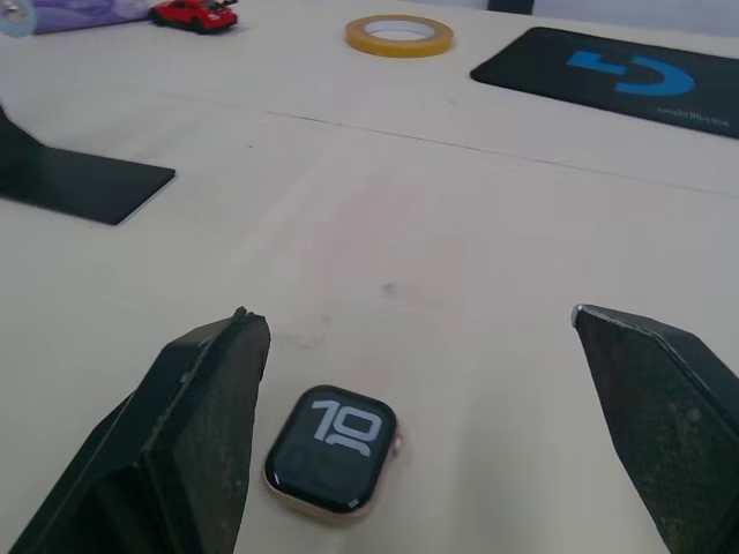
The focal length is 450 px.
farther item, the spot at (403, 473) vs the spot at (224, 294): The spot at (224, 294)
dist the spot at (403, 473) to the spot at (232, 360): 8.3 cm
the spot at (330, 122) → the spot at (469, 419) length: 23.8 cm
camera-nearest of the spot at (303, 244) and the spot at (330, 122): The spot at (303, 244)
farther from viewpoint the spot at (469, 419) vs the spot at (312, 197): The spot at (312, 197)
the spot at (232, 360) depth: 7.8 cm
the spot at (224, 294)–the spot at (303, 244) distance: 4.6 cm
